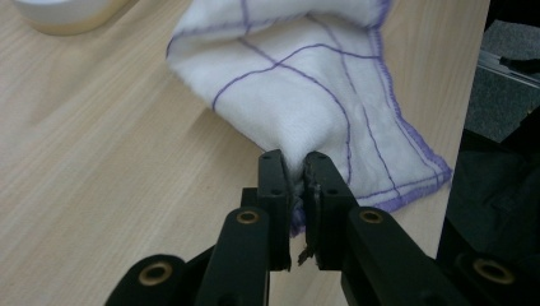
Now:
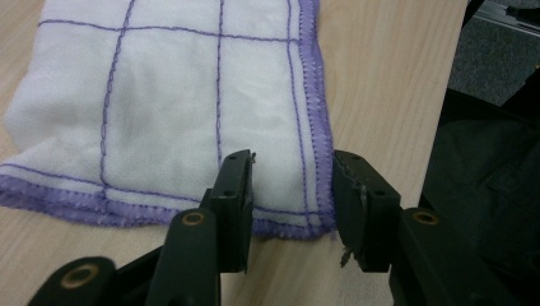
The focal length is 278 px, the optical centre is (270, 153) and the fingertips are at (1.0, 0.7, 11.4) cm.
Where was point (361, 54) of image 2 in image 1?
[403, 93]
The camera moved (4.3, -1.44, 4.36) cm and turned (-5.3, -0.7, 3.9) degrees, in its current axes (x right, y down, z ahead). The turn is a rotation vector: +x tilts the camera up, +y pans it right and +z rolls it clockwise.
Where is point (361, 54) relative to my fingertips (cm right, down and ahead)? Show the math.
In image 1: (403, 93)
Lens distortion: small
With the camera's turn undone = (403, 93) rotated by (5.3, 0.7, -3.9) degrees = (405, 56)
Parallax in x = 405 - 361 = 44 px
Pixels from centre = 405 - 270 = 135 px
Depth = (focal length * move right - pixels from centre * move ahead) / parallax = (278 * 4.3 - 135 * 4.36) / 44 = (1195.4 - 588.6) / 44 = 606.8 / 44 = 13.8 cm
Right of the camera = (x - centre x) * depth / focal length = (361 - 270) * 13.8 / 278 = 4.5 cm
Down from the camera = (y - centre y) * depth / focal length = (54 - 153) * 13.8 / 278 = -4.9 cm
From the fingertips = (right, down, depth) - fingertips = (4.5, -4.9, 13.8) - (1.0, 0.7, 11.4) = (3.5, -5.6, 2.4) cm
Between the fingers? no
